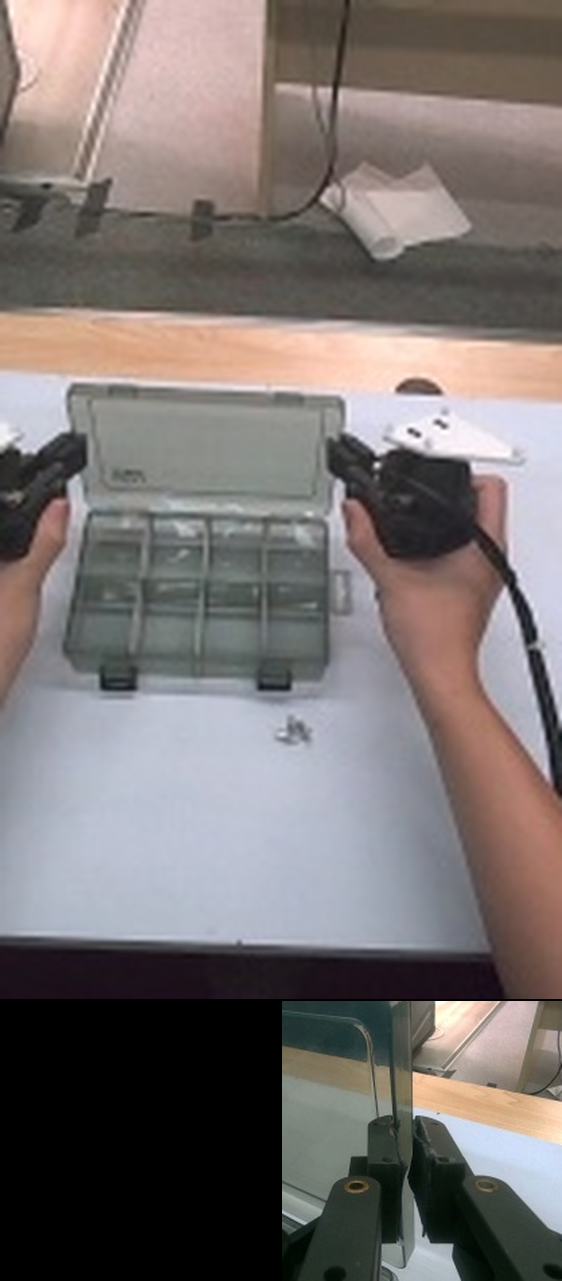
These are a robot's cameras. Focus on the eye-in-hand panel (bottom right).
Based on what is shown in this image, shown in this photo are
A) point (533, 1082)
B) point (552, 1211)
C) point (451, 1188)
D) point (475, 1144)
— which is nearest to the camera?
point (451, 1188)

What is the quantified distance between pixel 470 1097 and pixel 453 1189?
29.9 centimetres

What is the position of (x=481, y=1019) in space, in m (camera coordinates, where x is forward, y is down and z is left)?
(2.454, -0.977, -0.469)

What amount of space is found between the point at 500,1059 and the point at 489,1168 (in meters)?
1.807

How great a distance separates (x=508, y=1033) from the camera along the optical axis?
7.244 feet

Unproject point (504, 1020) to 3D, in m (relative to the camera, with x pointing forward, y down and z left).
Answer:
(2.414, -0.942, -0.635)

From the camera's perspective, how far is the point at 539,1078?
169.1 cm

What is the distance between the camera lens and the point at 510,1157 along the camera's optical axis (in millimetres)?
262

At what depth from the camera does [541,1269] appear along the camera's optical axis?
0.172 ft

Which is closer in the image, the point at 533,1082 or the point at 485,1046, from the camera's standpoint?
the point at 533,1082

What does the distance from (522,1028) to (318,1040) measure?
2436 mm

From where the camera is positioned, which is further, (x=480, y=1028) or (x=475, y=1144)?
(x=480, y=1028)

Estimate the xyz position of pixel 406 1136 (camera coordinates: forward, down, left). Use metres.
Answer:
(0.106, -0.002, 0.006)

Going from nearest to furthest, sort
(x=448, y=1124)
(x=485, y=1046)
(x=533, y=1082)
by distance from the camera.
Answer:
(x=448, y=1124), (x=533, y=1082), (x=485, y=1046)

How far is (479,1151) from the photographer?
26.8 cm

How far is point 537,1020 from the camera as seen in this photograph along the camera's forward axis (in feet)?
4.494

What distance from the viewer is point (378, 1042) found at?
0.090 m

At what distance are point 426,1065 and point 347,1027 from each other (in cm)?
186.0

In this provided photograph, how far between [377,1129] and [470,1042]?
218.4cm

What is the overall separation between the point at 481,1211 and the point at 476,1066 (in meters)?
1.888

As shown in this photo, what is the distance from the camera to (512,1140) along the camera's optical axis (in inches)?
10.98

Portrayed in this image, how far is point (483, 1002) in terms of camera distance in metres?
2.746

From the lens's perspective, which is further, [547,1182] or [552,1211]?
[547,1182]
